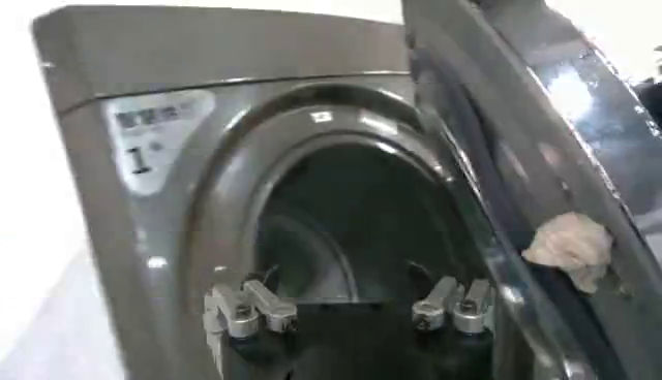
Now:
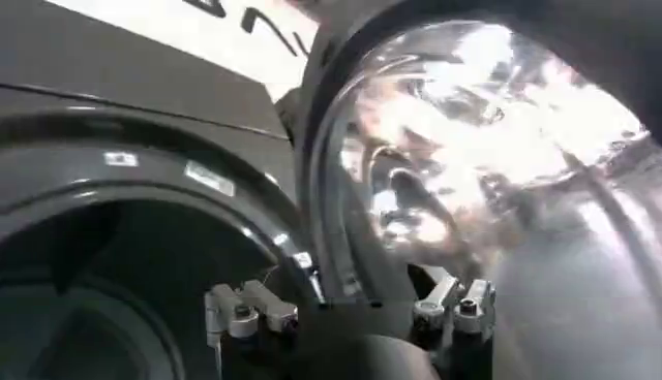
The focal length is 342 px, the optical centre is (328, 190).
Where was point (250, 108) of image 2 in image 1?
[398, 57]
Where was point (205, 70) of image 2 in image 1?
[358, 31]
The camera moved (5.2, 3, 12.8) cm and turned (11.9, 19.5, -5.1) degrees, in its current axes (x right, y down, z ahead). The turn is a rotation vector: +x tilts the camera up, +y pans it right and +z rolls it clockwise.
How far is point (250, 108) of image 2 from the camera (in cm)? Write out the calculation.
In image 1: (398, 57)
Lens distortion: small
Corrected for the turn = (398, 57) rotated by (-11.9, -19.5, 5.1) degrees = (287, 137)
Shift in x = 287 − 250 = 37 px
Pixels from centre = 287 − 328 = -41 px
Depth = (focal length × move right − pixels from centre × move ahead) / shift = (342 × 5.2 − (-41) × 12.8) / 37 = (1778.4 − (-524.8)) / 37 = 2303.2 / 37 = 62.2 cm
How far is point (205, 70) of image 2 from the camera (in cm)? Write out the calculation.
In image 1: (358, 31)
Lens distortion: small
Corrected for the turn = (358, 31) rotated by (-11.9, -19.5, 5.1) degrees = (252, 107)
Shift in x = 252 − 205 = 47 px
Pixels from centre = 252 − 328 = -76 px
Depth = (focal length × move right − pixels from centre × move ahead) / shift = (342 × 5.2 − (-76) × 12.8) / 47 = (1778.4 − (-972.8)) / 47 = 2751.2 / 47 = 58.5 cm
